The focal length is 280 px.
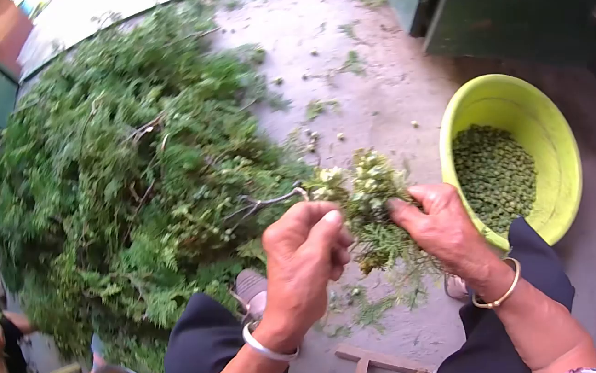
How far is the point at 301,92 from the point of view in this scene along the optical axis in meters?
0.786

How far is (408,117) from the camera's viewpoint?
756 millimetres

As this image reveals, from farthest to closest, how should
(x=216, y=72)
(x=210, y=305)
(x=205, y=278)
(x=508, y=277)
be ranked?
(x=216, y=72)
(x=205, y=278)
(x=210, y=305)
(x=508, y=277)

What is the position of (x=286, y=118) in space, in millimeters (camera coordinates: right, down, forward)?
(-34, -190, 782)

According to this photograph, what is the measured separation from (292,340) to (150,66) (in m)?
0.802

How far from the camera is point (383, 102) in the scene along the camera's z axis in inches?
30.29

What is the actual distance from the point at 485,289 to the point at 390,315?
1.633 ft

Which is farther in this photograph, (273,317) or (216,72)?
(216,72)

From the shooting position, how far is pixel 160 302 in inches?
20.73

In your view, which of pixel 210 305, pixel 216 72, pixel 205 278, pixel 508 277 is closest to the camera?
pixel 508 277

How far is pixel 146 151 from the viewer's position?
664mm

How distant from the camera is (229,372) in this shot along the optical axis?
226 millimetres

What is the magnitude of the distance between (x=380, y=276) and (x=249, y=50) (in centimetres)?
75.8

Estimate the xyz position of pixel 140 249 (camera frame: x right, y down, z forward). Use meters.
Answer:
(-0.360, 0.149, 0.564)

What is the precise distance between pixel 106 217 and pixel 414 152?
33.62 inches

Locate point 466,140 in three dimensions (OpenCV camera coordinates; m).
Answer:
(0.487, -0.126, 0.712)

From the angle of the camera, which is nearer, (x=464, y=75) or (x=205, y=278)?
(x=205, y=278)

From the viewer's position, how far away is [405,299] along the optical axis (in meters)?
0.653

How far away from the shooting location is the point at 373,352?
2.036 feet

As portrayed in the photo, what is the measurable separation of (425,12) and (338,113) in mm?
383

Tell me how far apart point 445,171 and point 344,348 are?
498mm

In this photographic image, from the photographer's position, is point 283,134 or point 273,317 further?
point 283,134

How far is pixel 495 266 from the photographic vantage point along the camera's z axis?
0.691 ft
